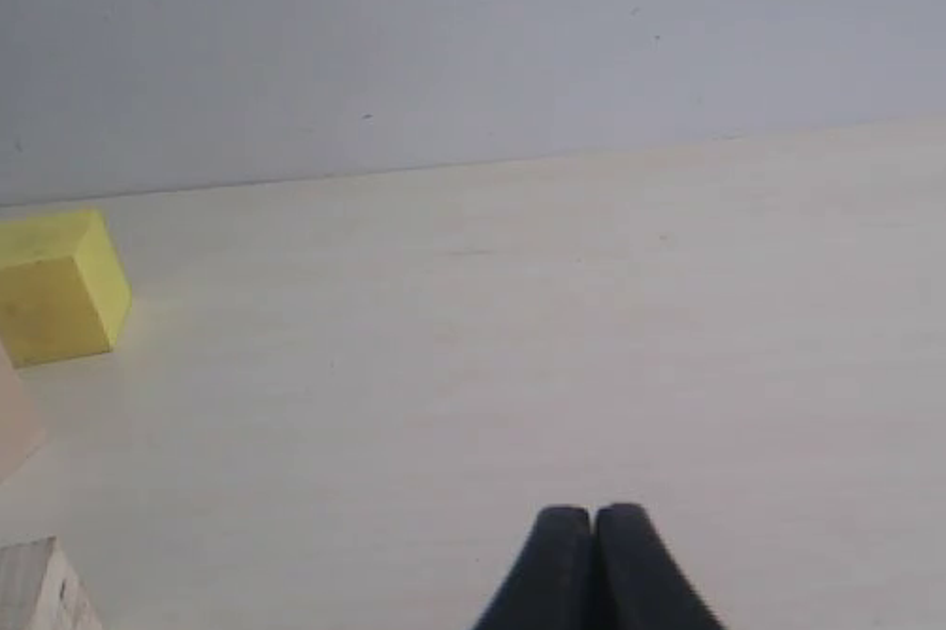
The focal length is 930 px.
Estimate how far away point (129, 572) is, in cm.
36.8
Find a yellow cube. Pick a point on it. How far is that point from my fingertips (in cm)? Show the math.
Where the fingertips would meet: at (593, 578), depth ≈ 12.0 cm
Yellow cube: at (53, 285), depth ≈ 48.3 cm
Ahead = object depth - fingertip depth = 48.3 - 12.0 = 36.3 cm
Right of the fingertips ≈ -27.3 cm
Down from the fingertips ≈ -5.0 cm
Straight-line distance = √(ahead² + right² + down²) = √(36.3² + (-27.3)² + (-5.0)²) = 45.7 cm
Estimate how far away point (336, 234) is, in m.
0.60
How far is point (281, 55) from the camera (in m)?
0.64
